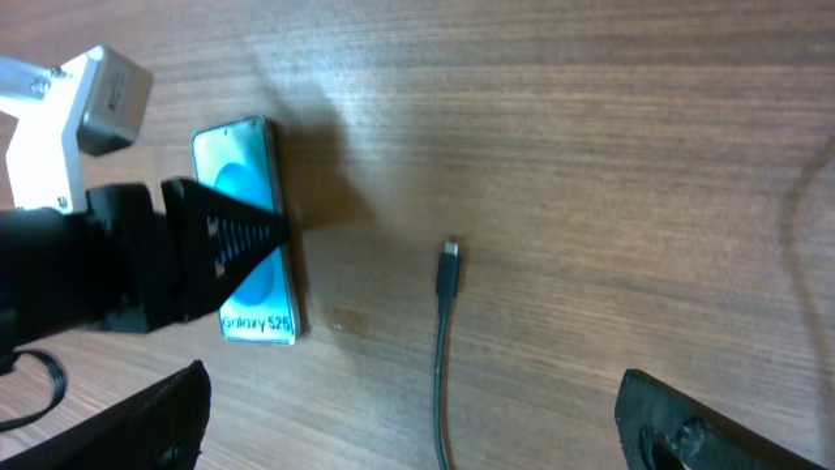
[request] Which side of the fingers is the phone on, and how far over?
A: left 0.12 metres
B: right 0.12 metres
[reply] A
[request] How far must you still advance to be level with the phone?
A: 0.36 metres
B: 0.20 metres
[reply] B
